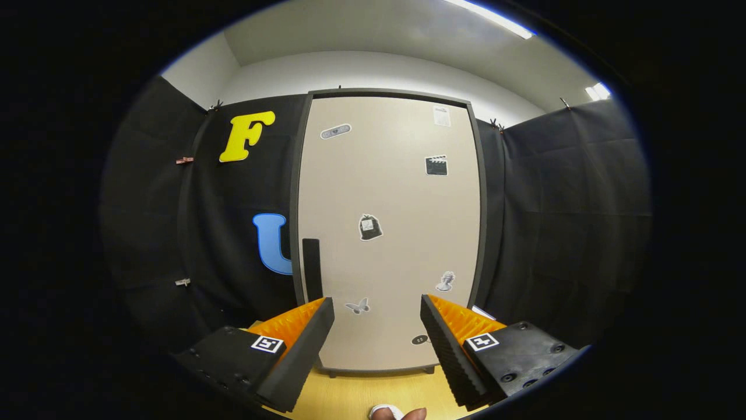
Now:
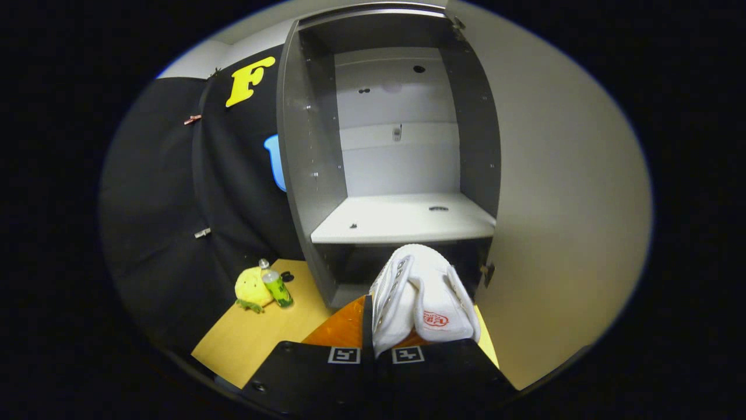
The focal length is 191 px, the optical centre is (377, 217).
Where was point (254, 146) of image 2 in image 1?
[243, 217]
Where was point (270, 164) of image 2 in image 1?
[256, 241]
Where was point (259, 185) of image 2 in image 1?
[241, 254]
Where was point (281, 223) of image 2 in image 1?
[258, 290]
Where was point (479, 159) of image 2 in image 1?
hidden
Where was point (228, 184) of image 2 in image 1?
[214, 245]
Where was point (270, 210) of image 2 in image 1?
[249, 277]
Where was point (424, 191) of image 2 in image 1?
hidden
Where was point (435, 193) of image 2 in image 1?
hidden
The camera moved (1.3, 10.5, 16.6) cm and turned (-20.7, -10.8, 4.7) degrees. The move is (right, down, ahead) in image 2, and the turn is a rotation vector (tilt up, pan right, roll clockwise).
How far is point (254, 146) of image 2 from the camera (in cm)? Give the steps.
Same point in image 1: (243, 217)
Lens distortion: too large to triangulate
Depth ~ 58.5 cm
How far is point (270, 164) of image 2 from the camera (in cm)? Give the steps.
Same point in image 1: (256, 241)
Lens distortion: too large to triangulate
Depth ~ 61.9 cm
